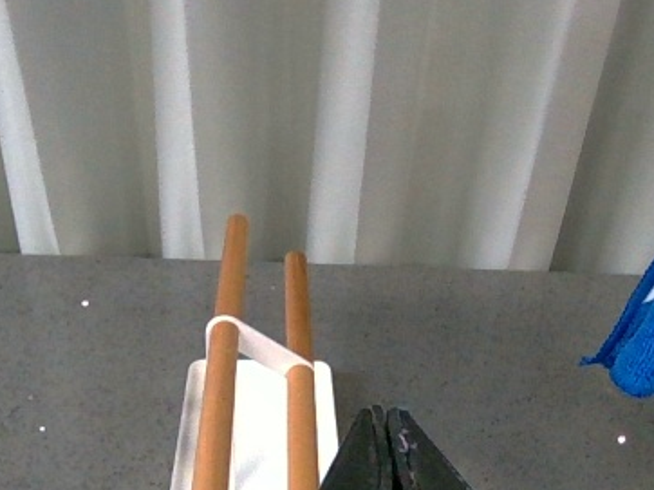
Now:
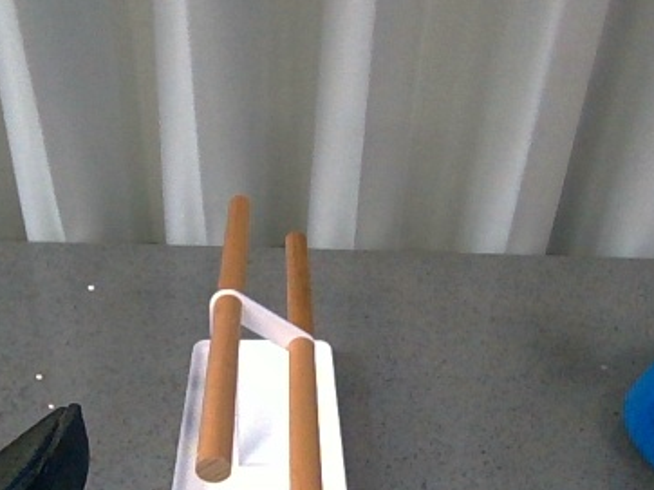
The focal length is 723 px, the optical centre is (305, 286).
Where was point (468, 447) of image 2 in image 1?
[471, 474]
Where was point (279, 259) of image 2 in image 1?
[277, 275]
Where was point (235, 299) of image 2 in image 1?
[232, 326]
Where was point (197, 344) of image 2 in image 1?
[193, 364]
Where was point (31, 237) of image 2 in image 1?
[24, 250]
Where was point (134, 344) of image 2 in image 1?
[128, 363]
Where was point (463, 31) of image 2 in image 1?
[467, 44]
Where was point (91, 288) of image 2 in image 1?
[85, 304]
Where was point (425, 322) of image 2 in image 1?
[426, 341]
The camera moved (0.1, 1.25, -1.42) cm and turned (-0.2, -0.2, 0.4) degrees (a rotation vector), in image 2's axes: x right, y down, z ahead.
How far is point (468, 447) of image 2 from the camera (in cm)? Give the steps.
Same point in image 1: (471, 474)
Lens distortion: small
With the camera's turn undone = (471, 474) rotated by (0.2, 0.2, -0.4) degrees = (475, 470)
Disparity in y = 470 - 447 = 23 px
Pixels from centre = 470 - 286 = 184 px
Depth = (focal length * move down - pixels from centre * move ahead) / disparity = (723 * 1.25 - 184 * (-1.42)) / 23 = (903.75 - (-261.28)) / 23 = 1165.03 / 23 = 50.7 cm
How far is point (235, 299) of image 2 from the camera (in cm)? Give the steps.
Same point in image 1: (232, 326)
Lens distortion: small
With the camera's turn undone = (232, 326) rotated by (0.2, 0.2, -0.4) degrees = (235, 324)
Disparity in y = 324 - 299 = 25 px
Pixels from centre = 324 - 286 = 38 px
Depth = (focal length * move down - pixels from centre * move ahead) / disparity = (723 * 1.25 - 38 * (-1.42)) / 25 = (903.75 - (-53.96)) / 25 = 957.71 / 25 = 38.3 cm
